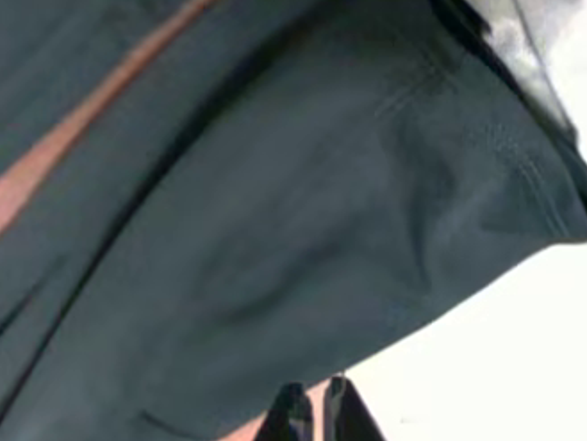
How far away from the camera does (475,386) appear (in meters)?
0.194

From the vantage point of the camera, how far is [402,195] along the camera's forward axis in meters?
0.179

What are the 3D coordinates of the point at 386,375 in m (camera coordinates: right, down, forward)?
(0.033, 0.055, 0.205)

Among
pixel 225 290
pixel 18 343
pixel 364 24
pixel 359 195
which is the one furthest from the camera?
pixel 18 343

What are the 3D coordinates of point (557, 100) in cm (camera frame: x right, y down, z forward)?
(6.8, -3.1, 14.5)

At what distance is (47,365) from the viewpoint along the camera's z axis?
0.852 feet

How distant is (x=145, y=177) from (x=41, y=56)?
5.7 centimetres

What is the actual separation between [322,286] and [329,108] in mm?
62

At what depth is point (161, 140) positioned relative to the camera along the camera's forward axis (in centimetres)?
20.4

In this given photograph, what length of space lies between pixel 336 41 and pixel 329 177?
0.042m

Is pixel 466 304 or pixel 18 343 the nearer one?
pixel 466 304

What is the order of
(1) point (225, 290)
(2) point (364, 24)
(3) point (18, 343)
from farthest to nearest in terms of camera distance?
(3) point (18, 343) > (1) point (225, 290) > (2) point (364, 24)

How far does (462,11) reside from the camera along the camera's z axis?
0.486 ft

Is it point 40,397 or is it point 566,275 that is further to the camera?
point 40,397

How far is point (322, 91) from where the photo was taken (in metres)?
0.175

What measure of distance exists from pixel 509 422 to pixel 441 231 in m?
0.074

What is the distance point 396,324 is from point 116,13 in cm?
14.0

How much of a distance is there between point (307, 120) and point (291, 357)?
0.088 metres

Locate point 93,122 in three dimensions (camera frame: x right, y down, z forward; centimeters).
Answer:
(-7.2, -3.6, 21.2)

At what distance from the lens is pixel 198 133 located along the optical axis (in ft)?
0.650

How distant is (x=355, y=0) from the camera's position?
0.538 ft

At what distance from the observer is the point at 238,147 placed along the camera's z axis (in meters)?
0.194

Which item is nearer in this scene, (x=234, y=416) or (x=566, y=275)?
(x=566, y=275)
